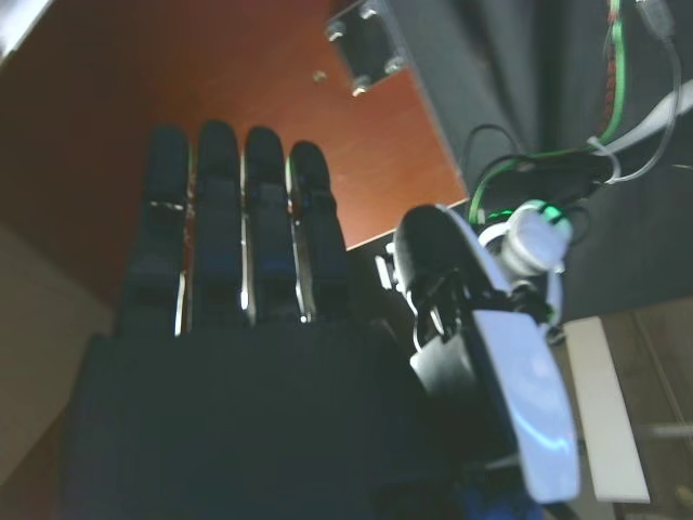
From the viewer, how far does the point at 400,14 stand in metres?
0.517

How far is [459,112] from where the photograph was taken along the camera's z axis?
1.985ft

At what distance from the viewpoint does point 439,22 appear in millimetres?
513

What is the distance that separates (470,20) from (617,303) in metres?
0.794

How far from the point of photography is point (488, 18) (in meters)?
0.492

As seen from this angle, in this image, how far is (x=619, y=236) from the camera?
2.376ft

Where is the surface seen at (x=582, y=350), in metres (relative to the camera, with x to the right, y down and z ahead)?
(0.888, 0.270, 1.279)

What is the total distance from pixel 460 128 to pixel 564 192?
0.321m

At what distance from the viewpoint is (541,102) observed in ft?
1.874

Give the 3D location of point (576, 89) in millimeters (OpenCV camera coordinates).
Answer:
(374, -311, 541)

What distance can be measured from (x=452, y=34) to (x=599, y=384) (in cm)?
122.5

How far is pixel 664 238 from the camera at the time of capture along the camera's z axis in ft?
2.314

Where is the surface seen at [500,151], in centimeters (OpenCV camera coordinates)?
(28.8, -24.3, 64.5)

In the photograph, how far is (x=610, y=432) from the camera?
106.3 centimetres

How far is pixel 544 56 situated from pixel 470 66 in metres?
0.111

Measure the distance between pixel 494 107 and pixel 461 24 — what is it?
0.481ft

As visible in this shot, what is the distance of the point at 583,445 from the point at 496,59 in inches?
47.53

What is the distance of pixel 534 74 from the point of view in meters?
0.538
